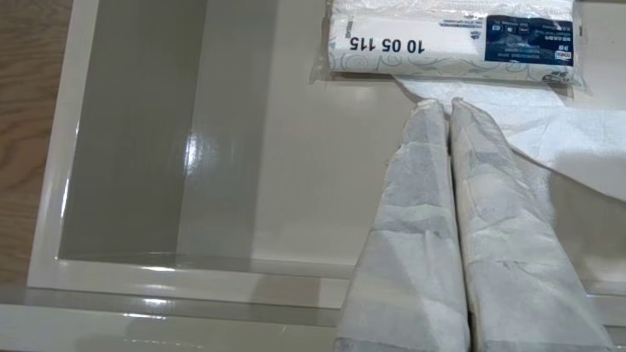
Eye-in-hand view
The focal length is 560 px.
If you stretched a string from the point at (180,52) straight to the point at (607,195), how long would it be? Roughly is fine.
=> 35cm
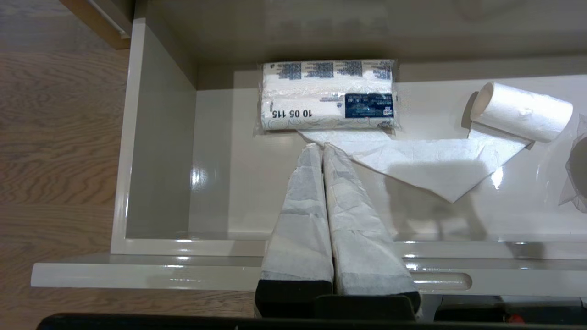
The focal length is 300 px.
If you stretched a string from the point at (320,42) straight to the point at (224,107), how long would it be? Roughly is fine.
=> 17cm
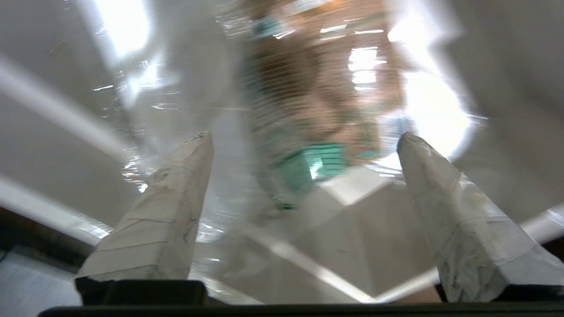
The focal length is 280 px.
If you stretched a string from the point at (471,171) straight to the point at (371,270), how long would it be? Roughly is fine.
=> 17cm
